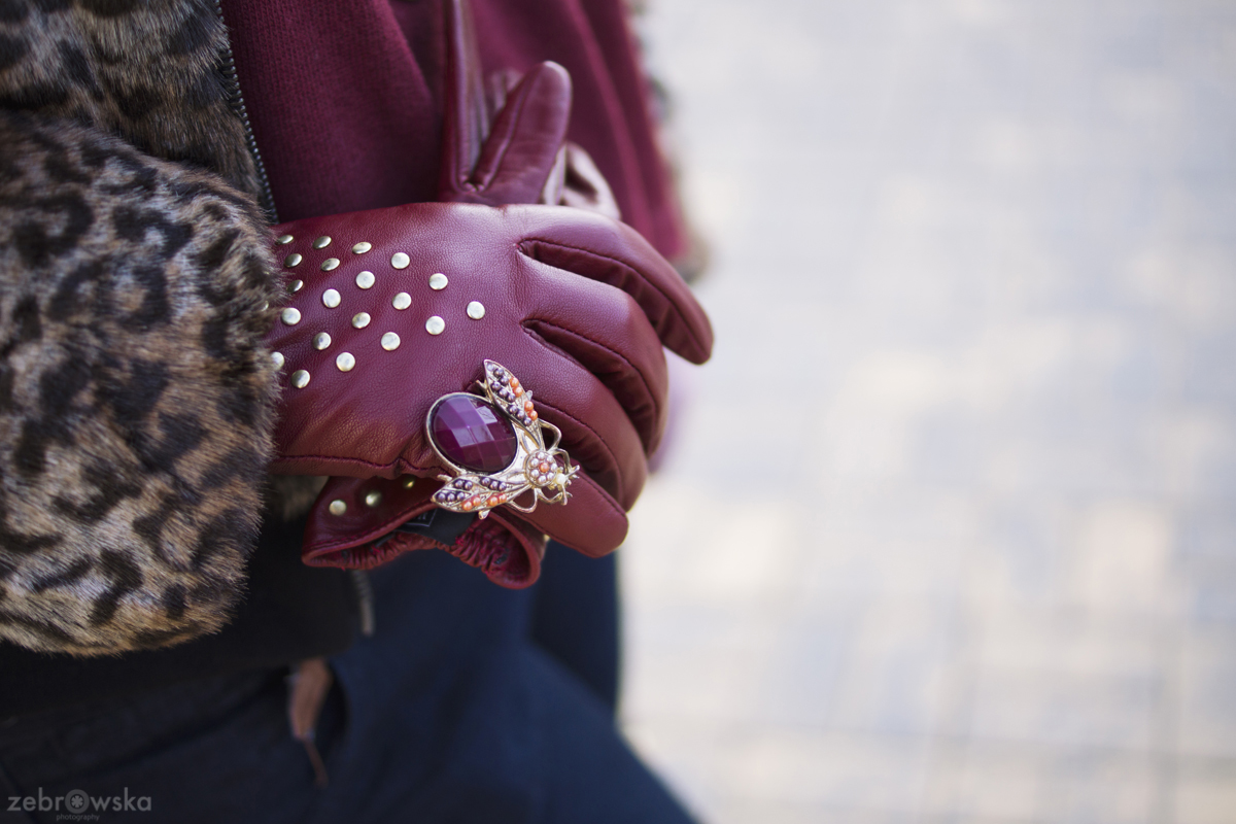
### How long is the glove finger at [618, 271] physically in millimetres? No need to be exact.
Approx. 89 mm.

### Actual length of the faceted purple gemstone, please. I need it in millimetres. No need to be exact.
Approx. 31 mm.

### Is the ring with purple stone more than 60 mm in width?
No.

